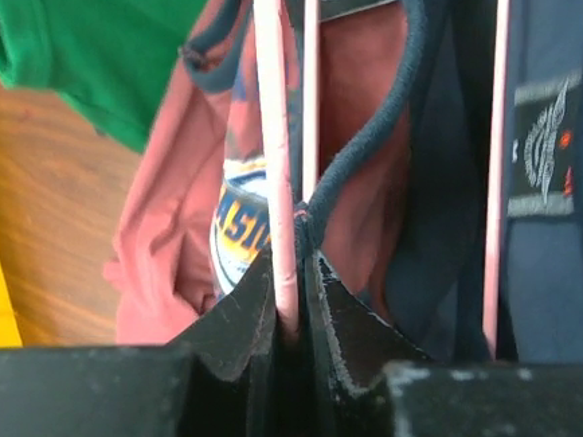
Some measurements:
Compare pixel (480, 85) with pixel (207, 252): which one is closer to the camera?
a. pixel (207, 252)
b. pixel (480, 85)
b.

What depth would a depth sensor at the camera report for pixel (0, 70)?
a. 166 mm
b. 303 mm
b.

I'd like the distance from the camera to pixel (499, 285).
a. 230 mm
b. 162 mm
b.

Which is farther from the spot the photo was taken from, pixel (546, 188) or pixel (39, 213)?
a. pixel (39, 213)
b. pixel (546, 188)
a.

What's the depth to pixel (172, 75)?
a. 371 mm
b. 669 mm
a.

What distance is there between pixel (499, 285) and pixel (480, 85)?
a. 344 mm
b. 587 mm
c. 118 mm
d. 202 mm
c.

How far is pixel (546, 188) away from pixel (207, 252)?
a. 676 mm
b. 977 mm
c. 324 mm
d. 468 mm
c.

